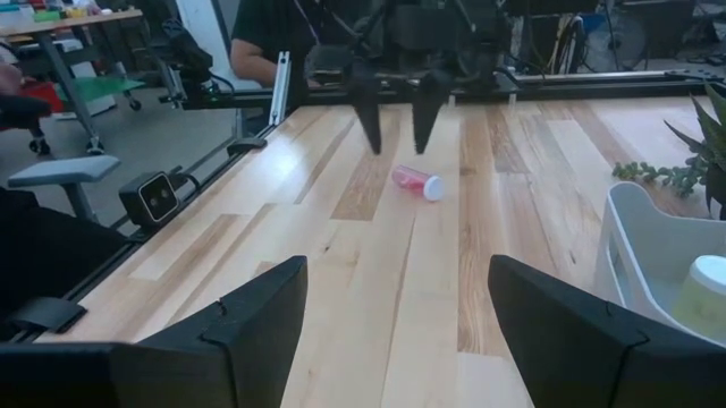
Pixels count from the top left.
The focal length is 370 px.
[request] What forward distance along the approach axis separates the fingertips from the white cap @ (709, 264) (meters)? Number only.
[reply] 0.083
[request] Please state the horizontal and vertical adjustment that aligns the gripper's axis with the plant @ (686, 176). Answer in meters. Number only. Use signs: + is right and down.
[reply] (0.314, 0.046)
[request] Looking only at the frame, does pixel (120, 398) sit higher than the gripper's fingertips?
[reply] no
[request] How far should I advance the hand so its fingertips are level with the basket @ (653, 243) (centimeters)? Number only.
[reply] 13.8
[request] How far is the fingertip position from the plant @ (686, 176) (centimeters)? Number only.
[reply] 41.1
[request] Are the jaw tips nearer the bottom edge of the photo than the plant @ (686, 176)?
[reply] yes
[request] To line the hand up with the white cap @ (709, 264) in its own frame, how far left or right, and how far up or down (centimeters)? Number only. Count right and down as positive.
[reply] (18.0, 4.6)
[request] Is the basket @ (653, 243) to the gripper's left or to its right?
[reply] right
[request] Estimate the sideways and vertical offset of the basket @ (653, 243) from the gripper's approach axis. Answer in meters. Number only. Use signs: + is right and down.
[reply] (0.193, 0.060)
